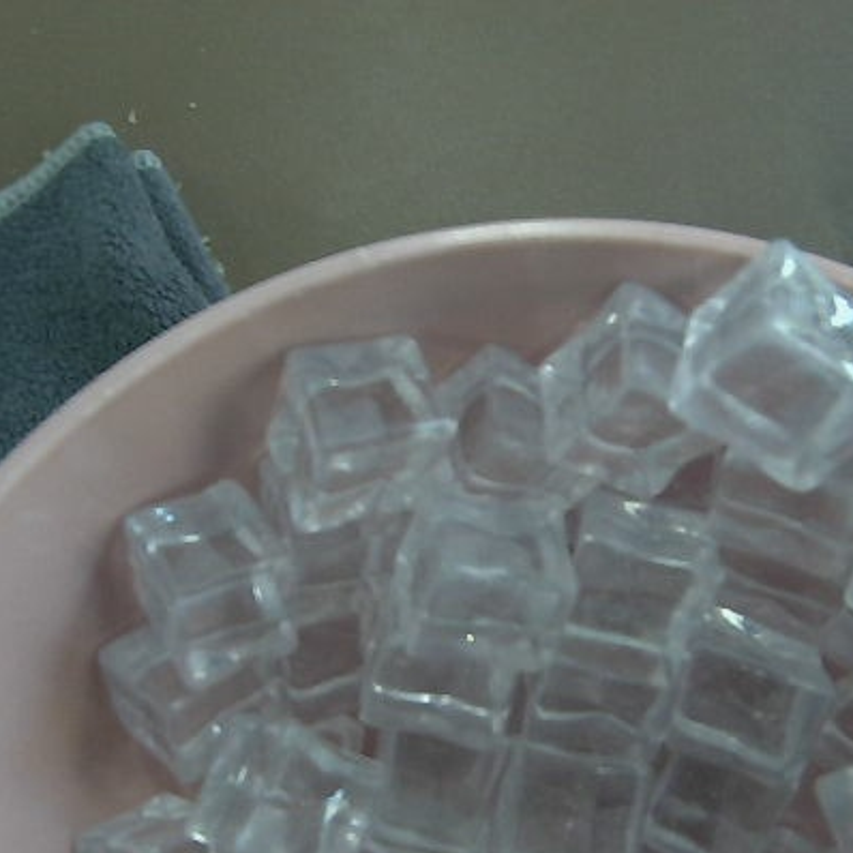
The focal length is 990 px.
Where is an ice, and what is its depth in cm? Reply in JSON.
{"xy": [791, 363], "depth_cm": 14.4}
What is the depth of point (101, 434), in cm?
13.6
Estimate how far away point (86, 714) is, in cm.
16.5
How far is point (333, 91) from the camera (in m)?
0.255
